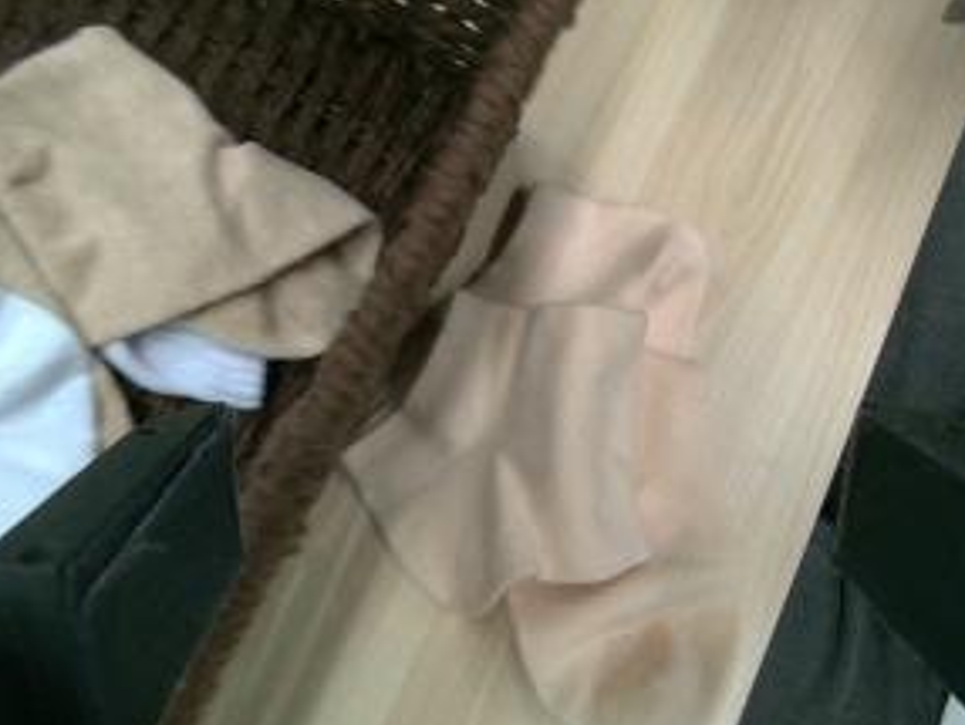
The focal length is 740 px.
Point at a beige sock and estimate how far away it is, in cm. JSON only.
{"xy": [177, 227], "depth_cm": 20.2}
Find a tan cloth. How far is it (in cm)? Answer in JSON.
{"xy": [551, 416], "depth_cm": 24.6}
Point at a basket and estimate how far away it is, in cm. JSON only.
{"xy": [372, 79], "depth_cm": 24.4}
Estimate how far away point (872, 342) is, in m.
0.27
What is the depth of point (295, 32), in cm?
24.3
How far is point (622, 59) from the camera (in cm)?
26.8
